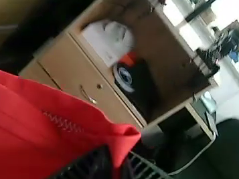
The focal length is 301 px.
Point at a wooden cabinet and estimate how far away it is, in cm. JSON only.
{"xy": [132, 38], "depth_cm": 134.4}
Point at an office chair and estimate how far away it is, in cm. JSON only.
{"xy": [232, 151], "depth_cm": 193.5}
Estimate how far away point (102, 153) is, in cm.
12.7
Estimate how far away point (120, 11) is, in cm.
132.3
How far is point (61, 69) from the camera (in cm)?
125.2
